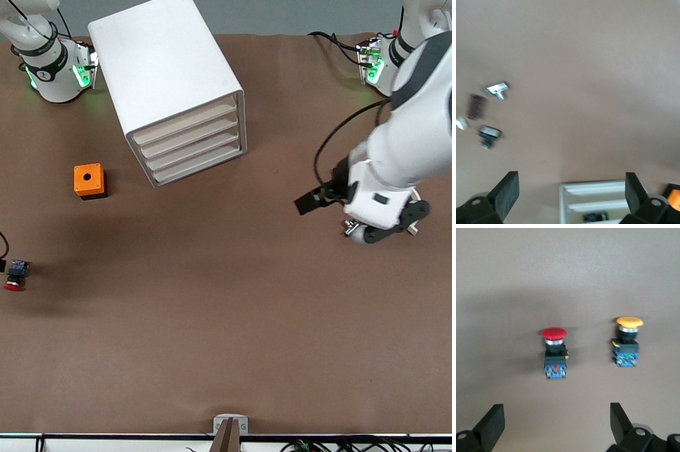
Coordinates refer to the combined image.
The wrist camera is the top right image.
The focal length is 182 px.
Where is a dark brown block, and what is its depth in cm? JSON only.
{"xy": [475, 106], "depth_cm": 46.5}
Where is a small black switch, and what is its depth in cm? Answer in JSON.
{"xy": [489, 135], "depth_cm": 49.4}
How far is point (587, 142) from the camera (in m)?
0.573
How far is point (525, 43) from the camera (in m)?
0.443
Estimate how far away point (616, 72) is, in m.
0.501
